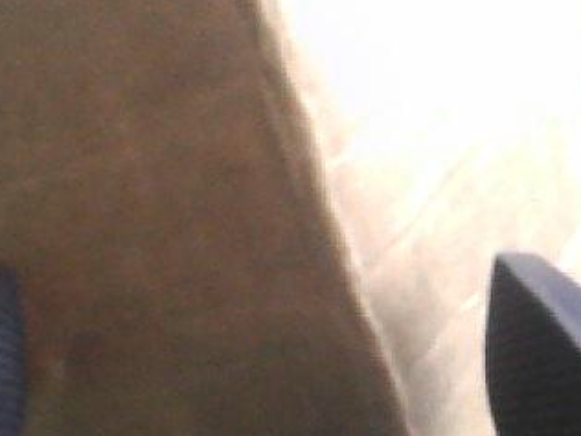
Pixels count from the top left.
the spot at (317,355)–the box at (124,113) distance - 39 millimeters
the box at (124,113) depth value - 108 millimeters
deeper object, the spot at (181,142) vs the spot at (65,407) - The spot at (65,407)
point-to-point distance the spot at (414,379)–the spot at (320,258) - 24 millimeters
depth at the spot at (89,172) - 113 millimeters
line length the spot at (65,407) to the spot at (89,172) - 36 millimeters
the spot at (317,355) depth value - 117 millimeters
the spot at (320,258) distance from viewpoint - 111 millimeters
